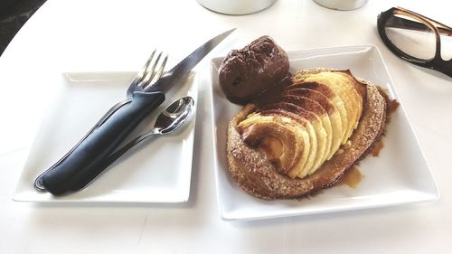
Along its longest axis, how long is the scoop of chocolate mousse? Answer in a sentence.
Physically, the scoop of chocolate mousse is about 7 cm in length.
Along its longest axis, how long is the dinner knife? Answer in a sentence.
Physically, the dinner knife is about 23 cm in length.
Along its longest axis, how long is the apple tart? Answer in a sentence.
Physically, the apple tart is about 16 cm in length.
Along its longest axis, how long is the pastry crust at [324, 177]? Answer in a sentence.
Physically, the pastry crust at [324, 177] is about 15 cm in length.
